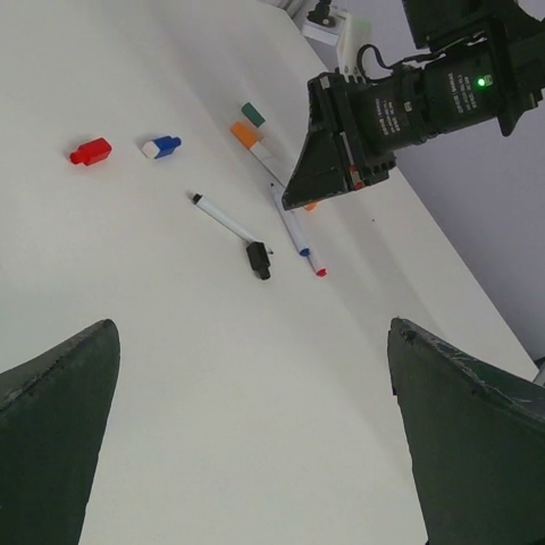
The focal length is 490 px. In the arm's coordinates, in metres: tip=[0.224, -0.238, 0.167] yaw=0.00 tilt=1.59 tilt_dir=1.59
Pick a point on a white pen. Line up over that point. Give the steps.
White pen: pixel (290, 220)
Spot straight below the gripper: (71, 477)
Gap right in the picture ≈ 0.148 m
Gap up in the picture ≈ 0.273 m
Picture right, in the arm's axes = (cos(yaw), sin(yaw)) = (cos(0.00), sin(0.00)) = (1.000, 0.000)
Picture up, in the arm's axes = (-sin(yaw), cos(yaw)) = (0.000, 1.000)
Move = gap right · picture right + gap up · picture up = 0.148 · (1.000, 0.000) + 0.273 · (0.000, 1.000) = (0.148, 0.273) m
New position = tip + move = (0.224, -0.238) + (0.148, 0.273) = (0.372, 0.035) m
Distance to move = √(0.148² + 0.273²) = 0.311 m
Lined up already (within 0.02 m)? 0.311 ≥ 0.02, so no
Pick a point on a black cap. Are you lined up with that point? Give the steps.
Black cap: pixel (257, 250)
Spot straight below the gripper: (71, 477)
Gap right in the picture ≈ 0.105 m
Gap up in the picture ≈ 0.206 m
Picture right, in the arm's axes = (cos(yaw), sin(yaw)) = (cos(0.00), sin(0.00)) = (1.000, 0.000)
Picture up, in the arm's axes = (-sin(yaw), cos(yaw)) = (0.000, 1.000)
Move = gap right · picture right + gap up · picture up = 0.105 · (1.000, 0.000) + 0.206 · (0.000, 1.000) = (0.105, 0.206) m
New position = tip + move = (0.224, -0.238) + (0.105, 0.206) = (0.329, -0.032) m
Distance to move = √(0.105² + 0.206²) = 0.231 m
Lined up (within 0.02 m)? 0.231 ≥ 0.02, so no
